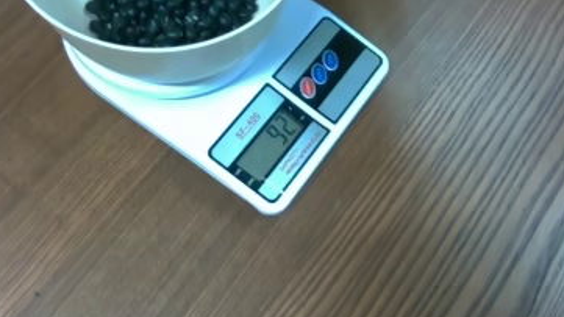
- distance between the surface at (421,305) and the surface at (244,8): 22.6cm
- distance from the surface at (478,150) to the surface at (205,188): 20.1cm
- the surface at (292,177) range from camera: 33.6cm
- the surface at (478,150) range from camera: 37.1cm
